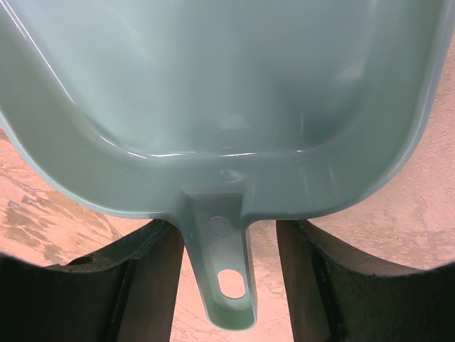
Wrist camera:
the teal dustpan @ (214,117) ahead of fingertips along the tool axis (cm): 1
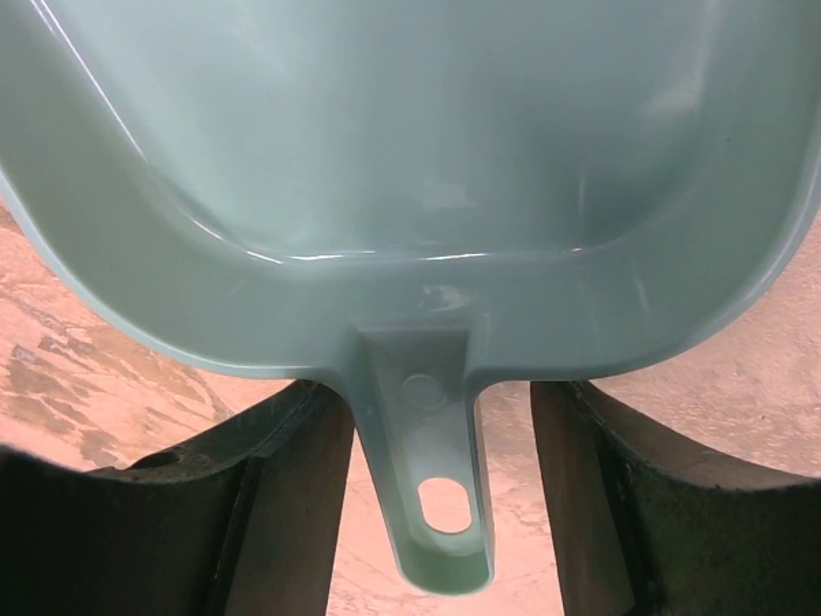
the teal dustpan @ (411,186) ahead of fingertips along the tool axis (cm): 1
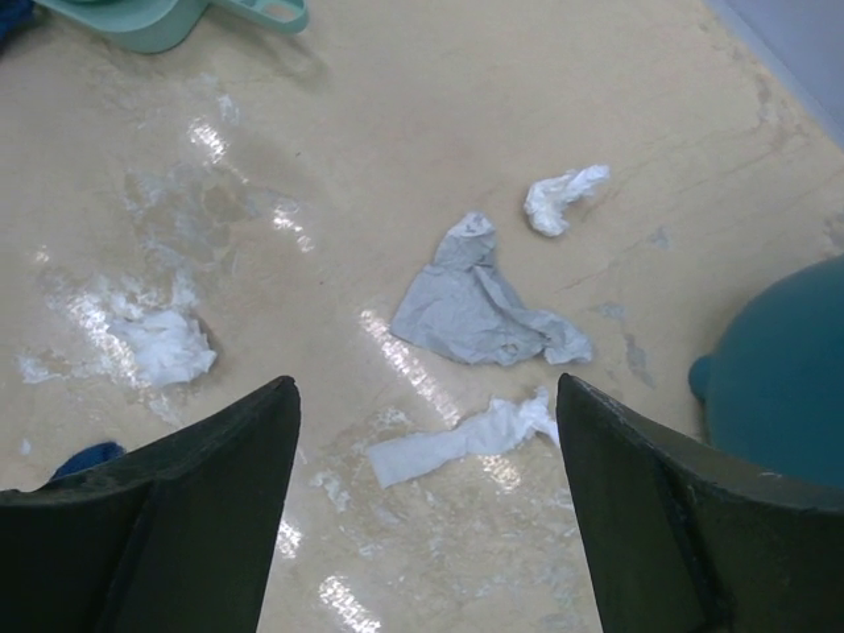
the teal dustpan @ (139,25) ahead of fingertips along the tool axis (cm): 30
